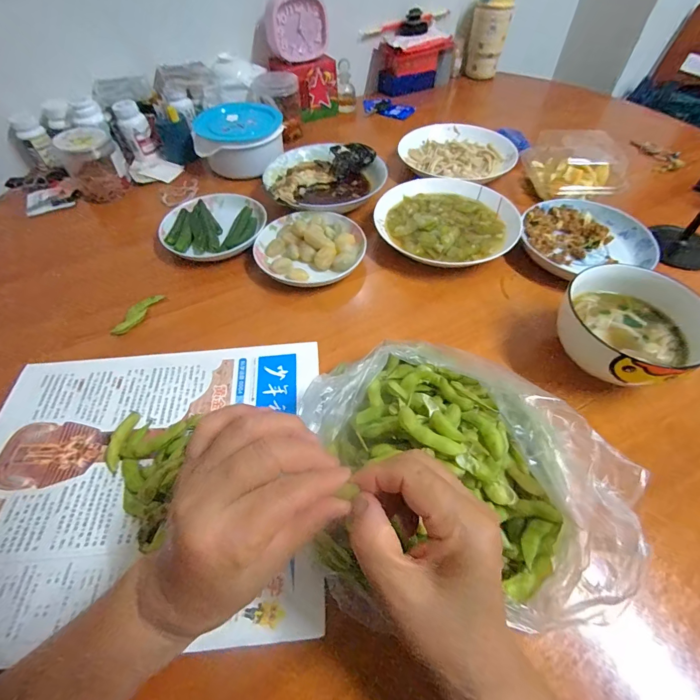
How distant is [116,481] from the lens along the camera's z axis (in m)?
0.342

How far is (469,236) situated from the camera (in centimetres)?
52.6

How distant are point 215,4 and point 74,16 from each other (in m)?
0.376

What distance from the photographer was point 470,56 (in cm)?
96.5

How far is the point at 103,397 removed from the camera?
1.304 feet

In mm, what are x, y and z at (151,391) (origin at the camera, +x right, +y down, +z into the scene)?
(-216, 45, 398)

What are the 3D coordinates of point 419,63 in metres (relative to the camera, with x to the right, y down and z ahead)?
(0.170, -0.695, 0.886)

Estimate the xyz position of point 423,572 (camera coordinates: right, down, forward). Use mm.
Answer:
(37, 110, 181)

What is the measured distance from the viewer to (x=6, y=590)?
0.292 m

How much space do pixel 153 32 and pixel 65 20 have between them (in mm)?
215

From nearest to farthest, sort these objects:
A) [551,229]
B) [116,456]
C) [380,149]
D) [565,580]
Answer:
1. [565,580]
2. [116,456]
3. [551,229]
4. [380,149]

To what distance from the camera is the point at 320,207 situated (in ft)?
1.806

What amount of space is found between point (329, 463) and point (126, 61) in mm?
1119

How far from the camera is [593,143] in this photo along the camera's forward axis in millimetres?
650

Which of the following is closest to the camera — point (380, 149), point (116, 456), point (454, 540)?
point (454, 540)

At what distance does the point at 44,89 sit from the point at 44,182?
21.2 centimetres

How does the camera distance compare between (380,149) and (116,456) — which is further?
(380,149)

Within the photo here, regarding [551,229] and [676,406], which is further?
[551,229]

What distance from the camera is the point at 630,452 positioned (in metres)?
0.358

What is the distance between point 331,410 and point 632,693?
0.959ft

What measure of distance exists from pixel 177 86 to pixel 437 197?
0.582m

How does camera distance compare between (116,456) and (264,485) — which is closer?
(264,485)

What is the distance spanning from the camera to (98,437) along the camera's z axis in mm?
369
